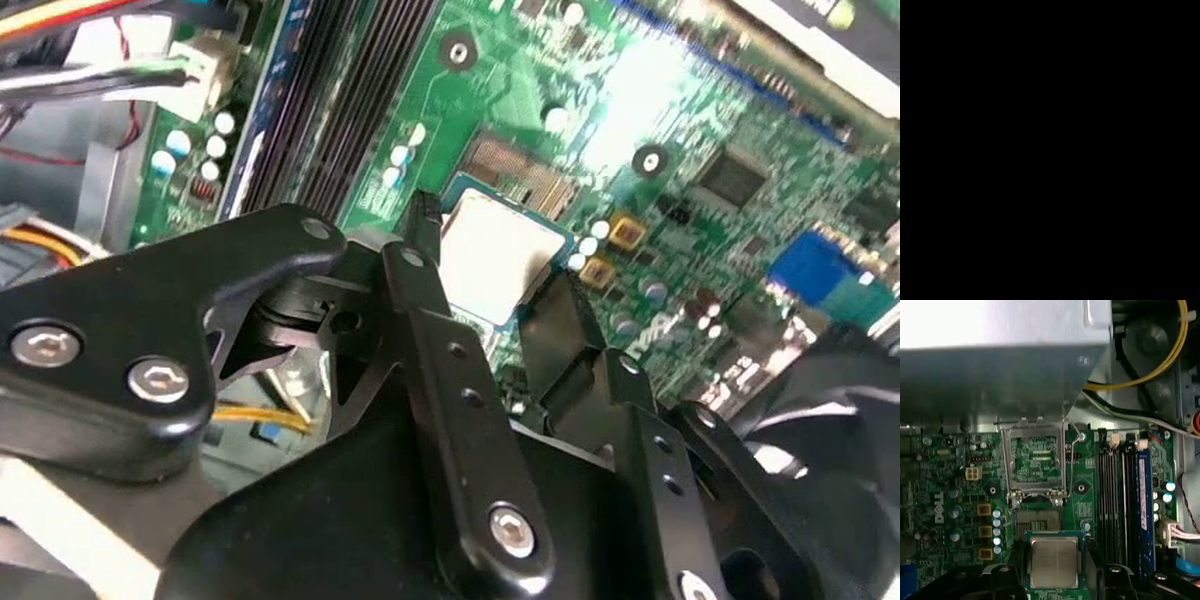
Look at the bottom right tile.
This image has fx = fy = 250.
Q1. Please tell me the depth of the green motherboard at column 947, row 488 as seen from the camera.
A1. Looks like 20.7 cm.

Q2. The socket at column 1037, row 520 is how far from the camera?
A2. Around 20.7 cm.

Q3. What's the camera depth reading for the spot at column 977, row 432?
A3. 21.2 cm.

Q4. Does the cpu at column 1054, row 563 sit beyond the 20 cm mark from the camera? (Y/N)
A4. N

Q5. is the spot at column 1197, row 386 more distant from the lens than the spot at column 1091, row 566
(Y/N)
A5. Y

Q6. The spot at column 1108, row 342 and the spot at column 927, row 504: which is further from the camera?
A6. The spot at column 927, row 504, by depth.

Q7. Less than 40 cm from the camera: is that where the spot at column 1081, row 451 is? (Y/N)
A7. Y

Q8. So how far away from us is the spot at column 1128, row 325 in this picture?
A8. Around 23.0 cm.

